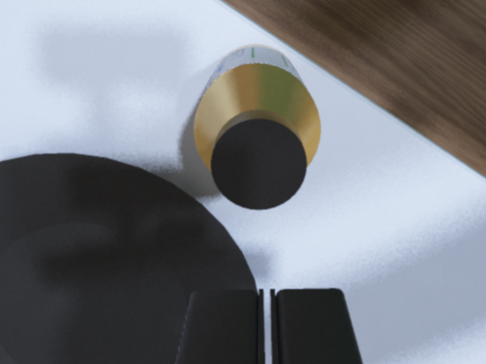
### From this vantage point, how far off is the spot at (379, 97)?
Maybe 99.7 cm.

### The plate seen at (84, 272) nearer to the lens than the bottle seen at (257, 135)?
nope

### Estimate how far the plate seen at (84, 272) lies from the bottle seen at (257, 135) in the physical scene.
~21.1 cm

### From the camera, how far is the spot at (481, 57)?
It's 96.7 cm away.

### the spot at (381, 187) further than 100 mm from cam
yep

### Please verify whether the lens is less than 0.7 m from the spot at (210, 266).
yep

